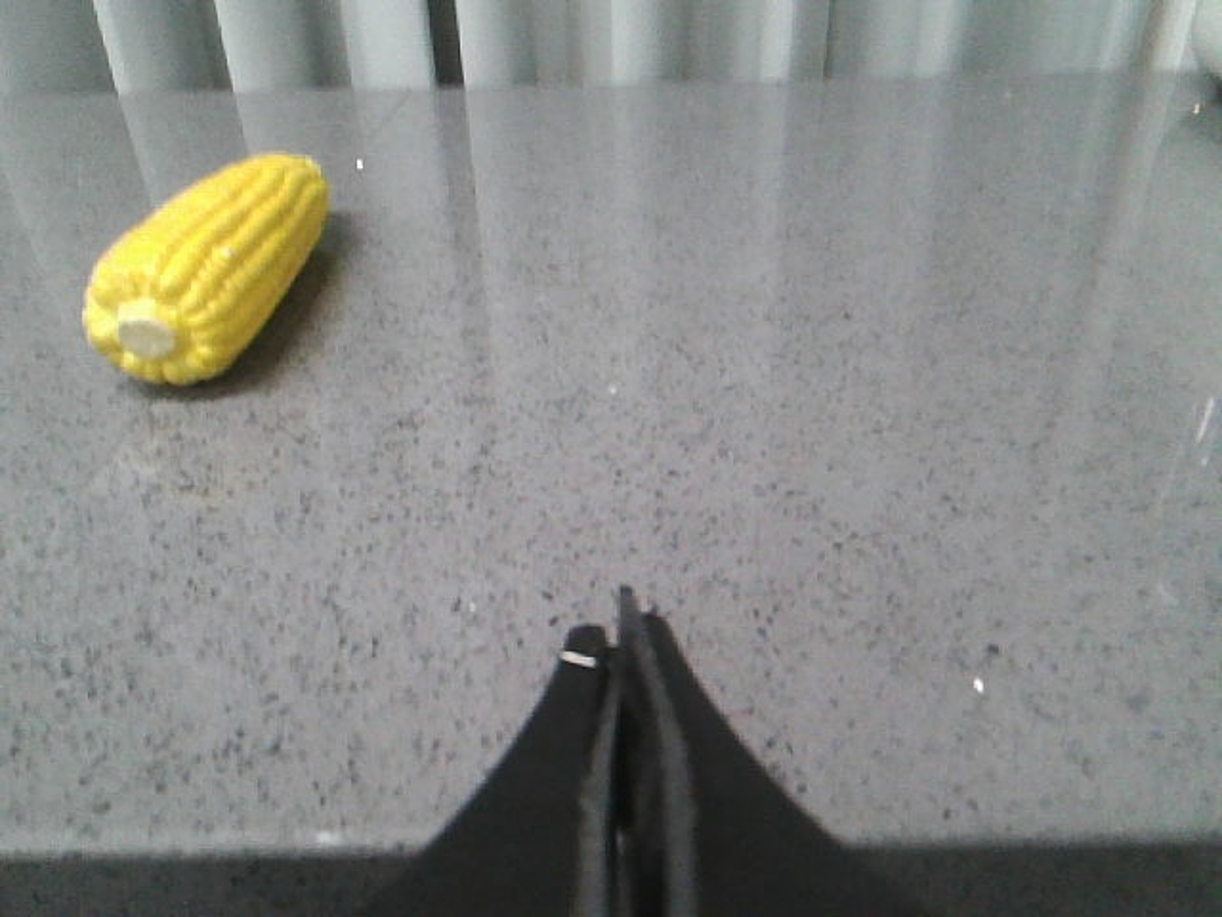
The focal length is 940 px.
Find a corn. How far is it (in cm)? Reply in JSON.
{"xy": [188, 285], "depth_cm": 28.9}
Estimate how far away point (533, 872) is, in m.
0.066
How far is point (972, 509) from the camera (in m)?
0.246
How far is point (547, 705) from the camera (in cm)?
9.1
